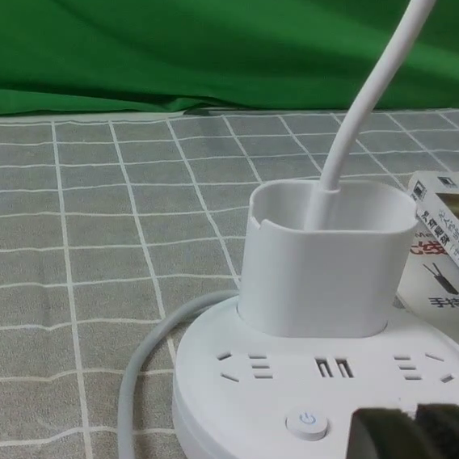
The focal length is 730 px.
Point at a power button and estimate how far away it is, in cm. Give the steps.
Position in the image: (307, 423)
Edge pixels: (288, 414), (326, 433)
Apparent size = √((326 − 288)² + (433 − 414)²) = 42 px
Real size ≈ 1.5 cm
Distance from the camera = focal length × real size ÷ apparent size = 730 × 1.5 ÷ 42 = 26.1 cm
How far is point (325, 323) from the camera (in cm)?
32.3
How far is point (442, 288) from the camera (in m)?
0.400
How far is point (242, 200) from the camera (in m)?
0.495
